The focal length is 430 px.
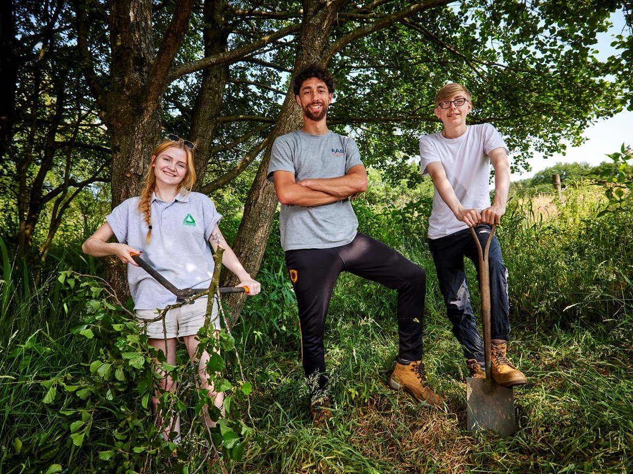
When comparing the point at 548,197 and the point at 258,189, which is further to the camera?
the point at 548,197

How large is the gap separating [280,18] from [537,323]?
529 centimetres

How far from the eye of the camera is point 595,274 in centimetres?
359

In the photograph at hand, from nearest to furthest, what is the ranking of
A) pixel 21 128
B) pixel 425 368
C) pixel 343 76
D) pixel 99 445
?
pixel 99 445
pixel 425 368
pixel 21 128
pixel 343 76

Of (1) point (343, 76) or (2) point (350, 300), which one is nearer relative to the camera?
(2) point (350, 300)

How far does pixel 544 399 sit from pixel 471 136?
172 centimetres

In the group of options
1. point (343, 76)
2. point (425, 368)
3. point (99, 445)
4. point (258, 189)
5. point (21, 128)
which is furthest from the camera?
point (343, 76)

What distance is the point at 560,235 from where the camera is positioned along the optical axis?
15.2 feet

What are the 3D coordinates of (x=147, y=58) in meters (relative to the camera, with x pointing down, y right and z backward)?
(-1.34, -1.27, -3.22)

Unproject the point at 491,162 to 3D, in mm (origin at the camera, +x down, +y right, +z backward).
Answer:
(-492, 1156, -2787)

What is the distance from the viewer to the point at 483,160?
280 centimetres

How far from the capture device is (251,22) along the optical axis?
6.68 metres

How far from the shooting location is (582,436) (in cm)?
219

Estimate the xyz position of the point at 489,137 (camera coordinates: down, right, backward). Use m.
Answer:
(-0.64, 1.12, -2.74)

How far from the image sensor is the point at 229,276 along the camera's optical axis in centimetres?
379

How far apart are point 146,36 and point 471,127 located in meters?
2.48

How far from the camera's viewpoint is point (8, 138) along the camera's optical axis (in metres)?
5.13

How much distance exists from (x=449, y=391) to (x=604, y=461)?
90cm

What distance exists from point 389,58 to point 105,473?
6.51 m

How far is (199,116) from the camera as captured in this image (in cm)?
530

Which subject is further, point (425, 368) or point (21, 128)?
point (21, 128)

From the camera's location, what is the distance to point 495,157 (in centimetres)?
267

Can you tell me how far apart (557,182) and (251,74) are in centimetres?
558
